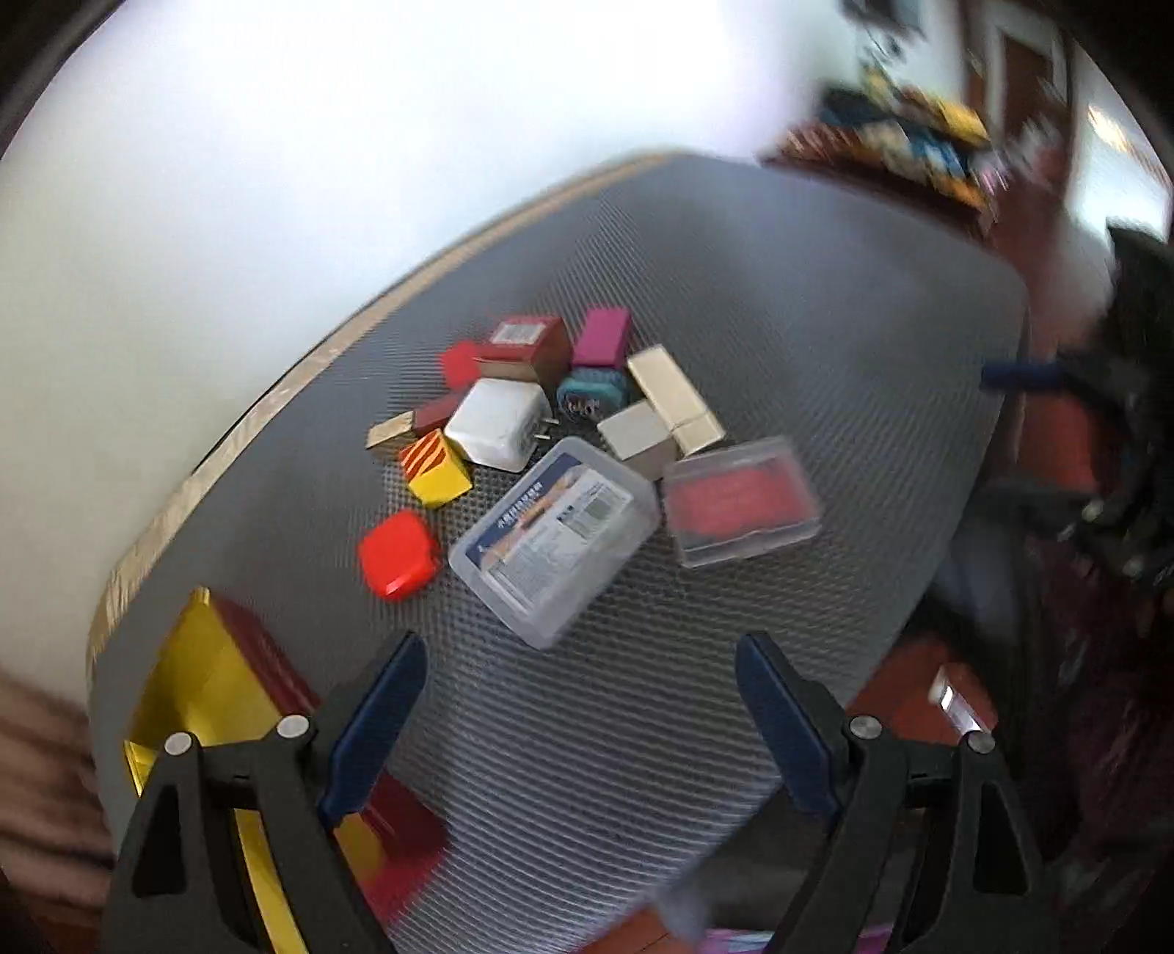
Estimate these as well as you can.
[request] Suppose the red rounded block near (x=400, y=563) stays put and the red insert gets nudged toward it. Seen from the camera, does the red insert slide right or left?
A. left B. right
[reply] A.
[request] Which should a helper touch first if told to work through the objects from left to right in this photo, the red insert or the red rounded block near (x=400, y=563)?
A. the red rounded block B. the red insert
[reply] A.
